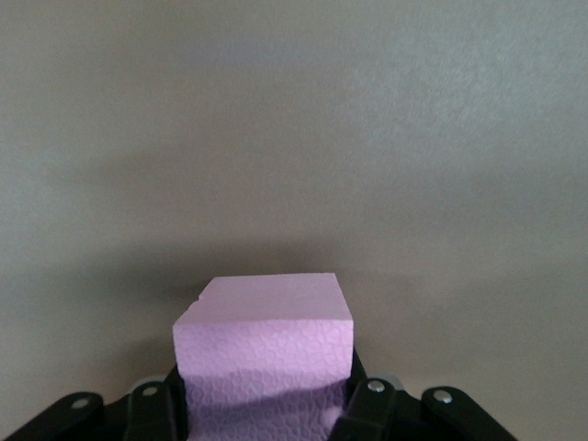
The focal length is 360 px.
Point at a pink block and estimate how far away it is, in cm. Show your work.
Pixel: (264, 342)
Endpoints: (176, 357), (351, 357)
Apparent size = 351 − 176 = 175 px
Real size ≈ 5.6 cm
Depth = focal length × real size ÷ apparent size = 360 × 5.6 ÷ 175 = 11.5 cm
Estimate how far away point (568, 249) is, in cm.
17.9
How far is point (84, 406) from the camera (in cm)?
10.3
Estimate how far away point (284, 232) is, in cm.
18.9
